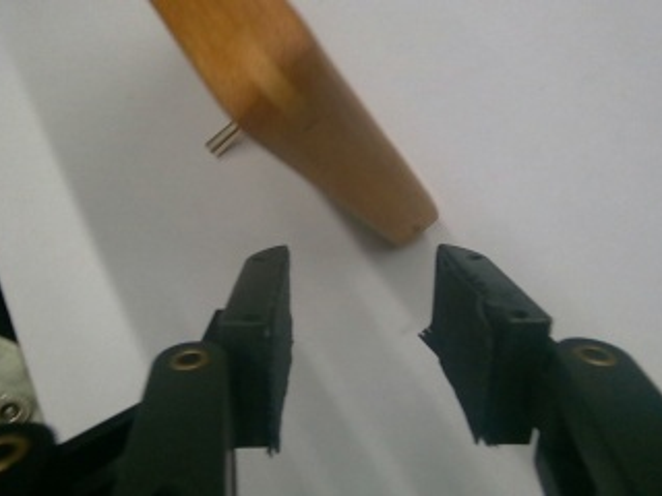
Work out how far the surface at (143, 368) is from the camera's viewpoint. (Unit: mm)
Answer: 174 millimetres
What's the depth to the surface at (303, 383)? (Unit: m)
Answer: 0.170 metres
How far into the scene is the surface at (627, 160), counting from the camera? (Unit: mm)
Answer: 203 millimetres
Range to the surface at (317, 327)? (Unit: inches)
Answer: 7.0 inches
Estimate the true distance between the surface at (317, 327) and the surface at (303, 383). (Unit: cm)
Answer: 2.2 centimetres
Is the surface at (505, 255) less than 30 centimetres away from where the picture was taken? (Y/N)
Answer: Y
